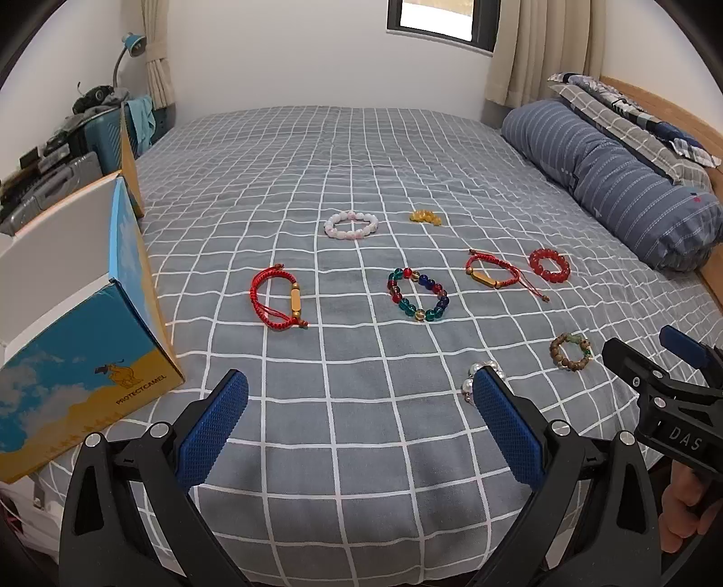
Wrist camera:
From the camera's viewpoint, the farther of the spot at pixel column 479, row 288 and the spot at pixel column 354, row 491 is the spot at pixel column 479, row 288.
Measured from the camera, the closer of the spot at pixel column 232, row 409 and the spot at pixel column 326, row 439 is the spot at pixel column 232, row 409.
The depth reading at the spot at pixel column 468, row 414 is 189 millimetres.
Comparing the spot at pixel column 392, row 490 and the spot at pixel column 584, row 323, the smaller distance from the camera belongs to the spot at pixel column 392, row 490.
